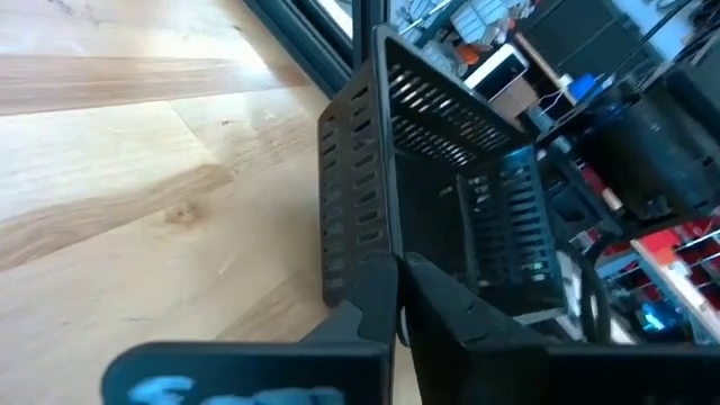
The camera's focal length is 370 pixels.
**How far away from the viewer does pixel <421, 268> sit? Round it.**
9 centimetres

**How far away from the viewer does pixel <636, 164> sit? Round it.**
21 centimetres

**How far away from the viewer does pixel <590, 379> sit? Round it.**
4 centimetres

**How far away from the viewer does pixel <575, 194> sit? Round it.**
24 centimetres

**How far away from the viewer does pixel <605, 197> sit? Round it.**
23 centimetres

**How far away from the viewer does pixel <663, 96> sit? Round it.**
18 centimetres

